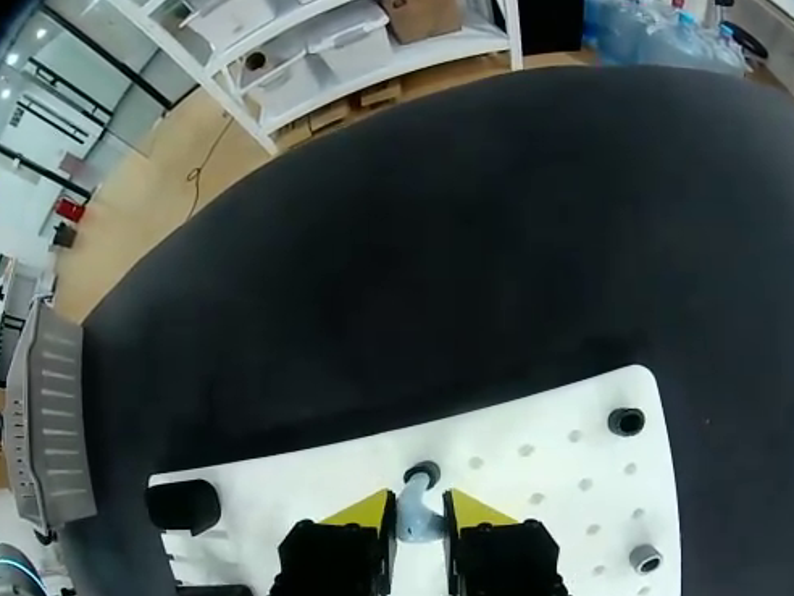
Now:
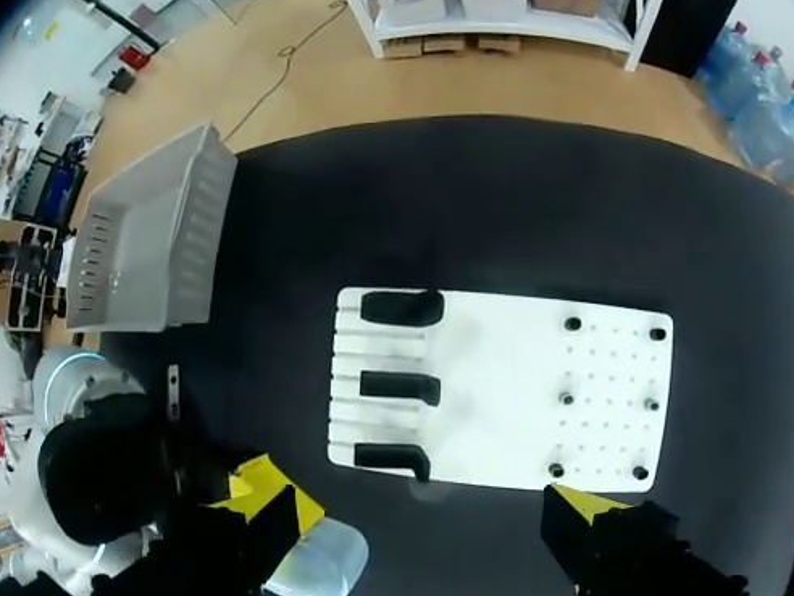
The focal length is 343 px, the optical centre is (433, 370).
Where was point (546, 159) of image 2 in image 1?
[330, 190]
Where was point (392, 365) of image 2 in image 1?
[214, 572]
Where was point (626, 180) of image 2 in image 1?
[469, 154]
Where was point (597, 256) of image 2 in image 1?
[444, 313]
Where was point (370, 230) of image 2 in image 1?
[160, 393]
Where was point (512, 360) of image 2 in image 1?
hidden
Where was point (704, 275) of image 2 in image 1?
[675, 252]
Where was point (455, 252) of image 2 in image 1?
[232, 399]
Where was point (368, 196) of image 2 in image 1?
[154, 347]
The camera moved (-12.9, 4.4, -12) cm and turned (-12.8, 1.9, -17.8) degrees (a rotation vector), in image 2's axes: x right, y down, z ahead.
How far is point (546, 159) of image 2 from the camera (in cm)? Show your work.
In image 1: (330, 190)
Lens distortion: too large to triangulate
Depth by eye ≈ 26.1 cm
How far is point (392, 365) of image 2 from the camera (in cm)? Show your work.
In image 1: (214, 572)
Lens distortion: too large to triangulate
Depth by eye ≈ 28.1 cm
